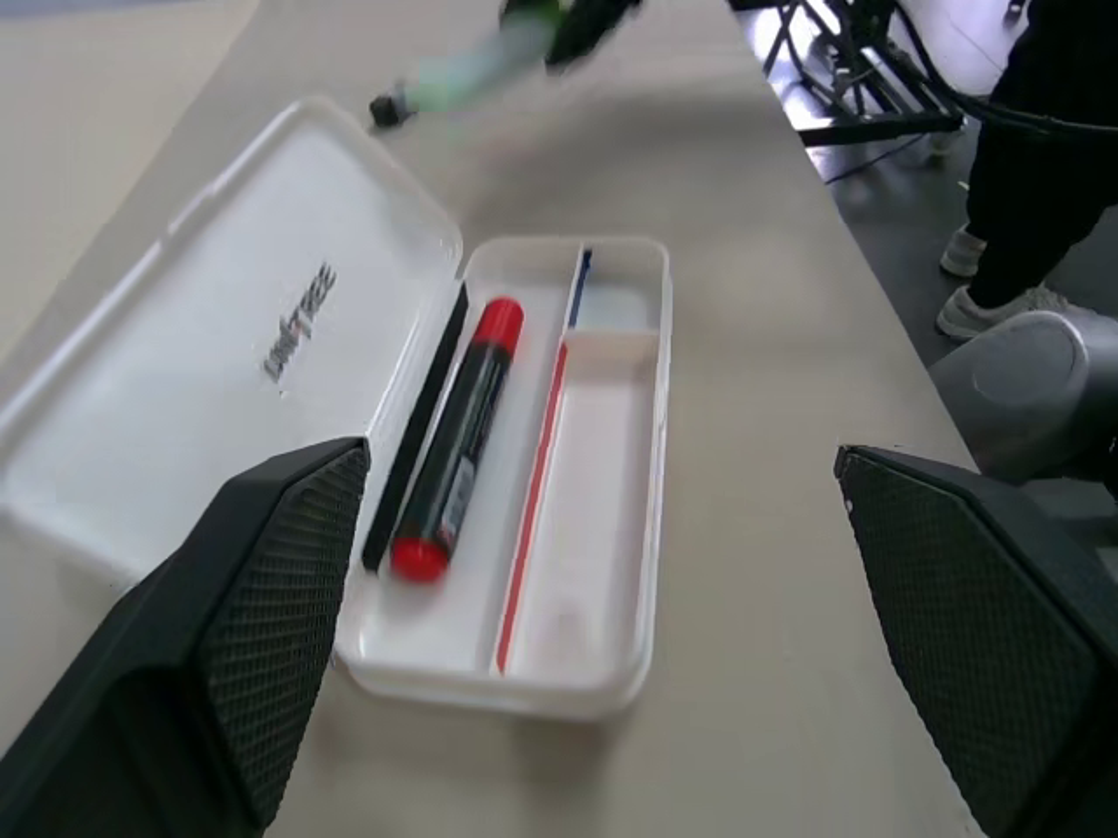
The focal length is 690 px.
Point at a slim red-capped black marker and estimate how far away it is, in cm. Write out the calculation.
Pixel: (432, 515)
Endpoints: (435, 430), (483, 448)
Size in the image = sqrt((483 - 435)^2 + (448 - 430)^2) = 51 px
Physical size ≈ 1.5 cm
Distance from the camera = focal length * physical size / size in the image = 690 * 1.5 / 51 = 20.3 cm
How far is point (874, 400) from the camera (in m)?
0.241
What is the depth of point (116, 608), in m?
0.062
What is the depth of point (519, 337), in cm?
25.5
